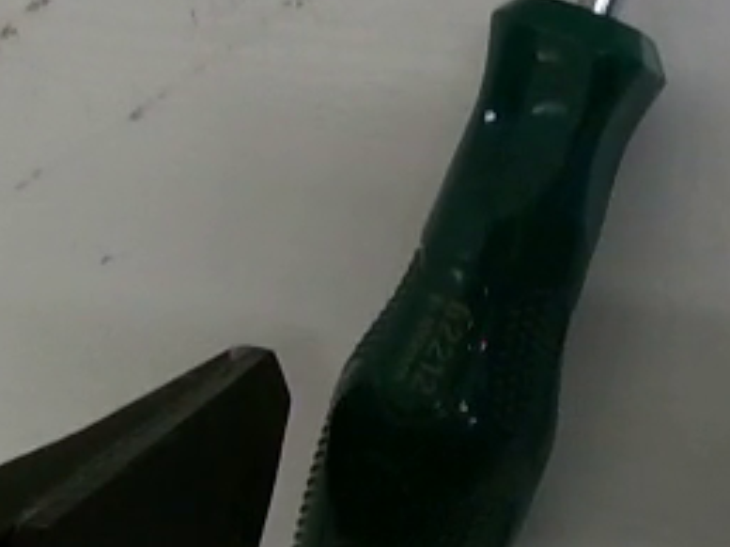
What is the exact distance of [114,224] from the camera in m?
0.20

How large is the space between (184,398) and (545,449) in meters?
0.05

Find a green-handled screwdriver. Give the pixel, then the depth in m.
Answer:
[472, 373], 0.143 m

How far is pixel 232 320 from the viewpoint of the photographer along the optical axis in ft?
0.63

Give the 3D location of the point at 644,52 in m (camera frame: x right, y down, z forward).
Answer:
(0.036, -0.029, 0.139)

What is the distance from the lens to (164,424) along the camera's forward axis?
118 millimetres

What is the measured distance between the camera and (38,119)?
209 millimetres

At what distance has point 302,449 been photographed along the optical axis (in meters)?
0.19

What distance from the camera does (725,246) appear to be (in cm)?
14.8

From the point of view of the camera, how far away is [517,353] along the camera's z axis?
0.473 feet

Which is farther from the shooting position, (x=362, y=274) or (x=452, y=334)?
(x=362, y=274)

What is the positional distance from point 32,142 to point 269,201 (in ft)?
0.17

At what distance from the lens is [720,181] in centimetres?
14.7

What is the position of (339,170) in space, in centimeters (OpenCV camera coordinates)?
(-0.3, -1.6, 17.9)

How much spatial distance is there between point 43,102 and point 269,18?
0.05 m

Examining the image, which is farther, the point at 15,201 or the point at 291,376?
the point at 15,201

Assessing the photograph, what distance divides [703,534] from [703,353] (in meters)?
0.03

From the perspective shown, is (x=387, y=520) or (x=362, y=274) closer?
(x=387, y=520)
